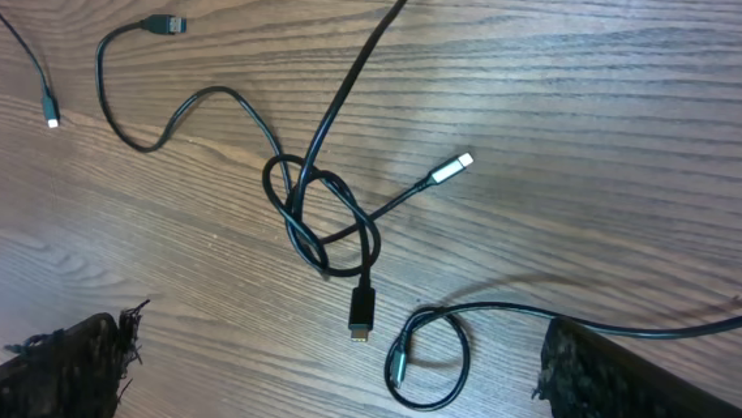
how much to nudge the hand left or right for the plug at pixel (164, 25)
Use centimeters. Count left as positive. 15.2
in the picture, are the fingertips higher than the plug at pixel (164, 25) no
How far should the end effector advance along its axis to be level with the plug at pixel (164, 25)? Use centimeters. 31.2
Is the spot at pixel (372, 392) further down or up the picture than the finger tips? down
